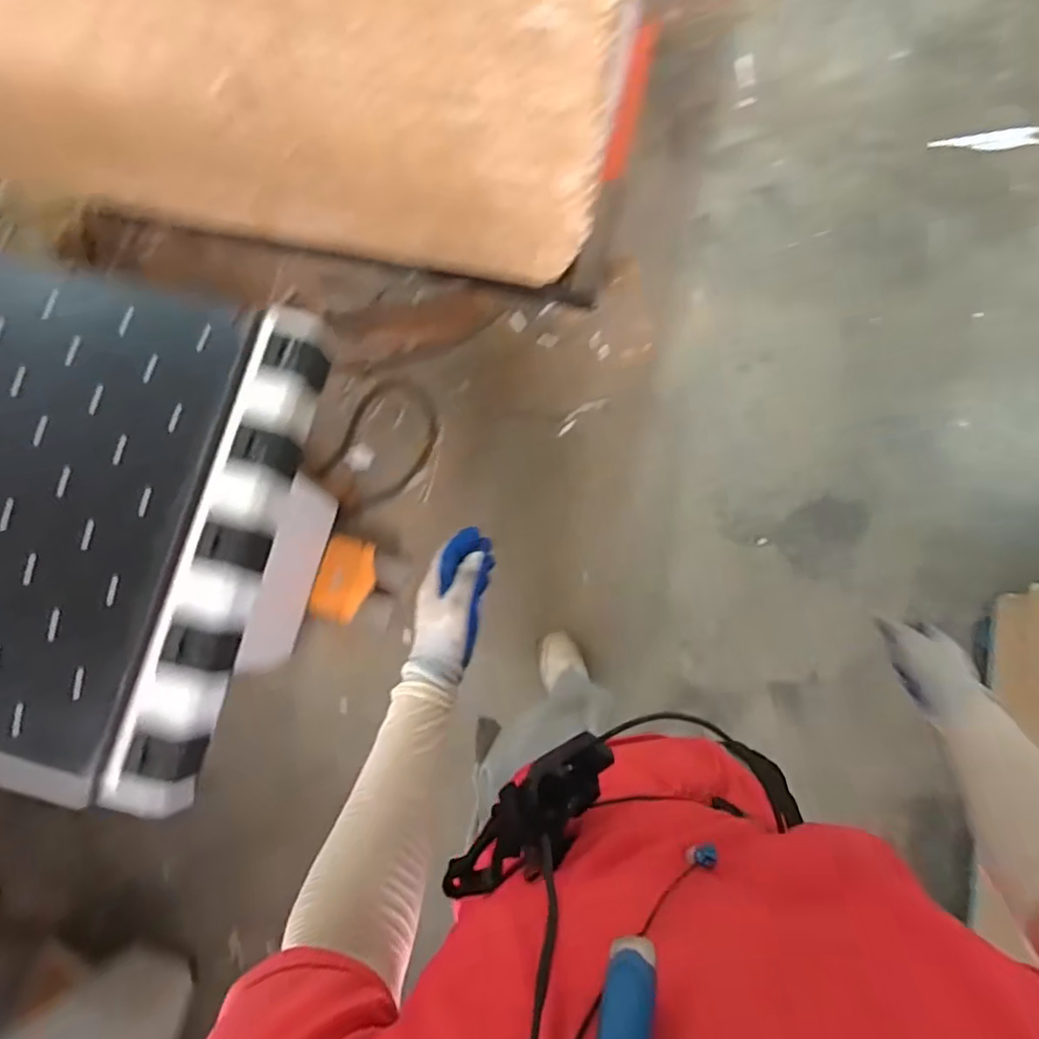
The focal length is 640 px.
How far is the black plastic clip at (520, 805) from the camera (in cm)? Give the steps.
Endpoints: (585, 731), (466, 898)
Real size ≈ 15.0 cm
Size in pixels = √((585 - 466)² + (898 - 731)²) = 205 px
Depth = focal length × real size / size in pixels = 640 × 15.0 / 205 = 46.8 cm
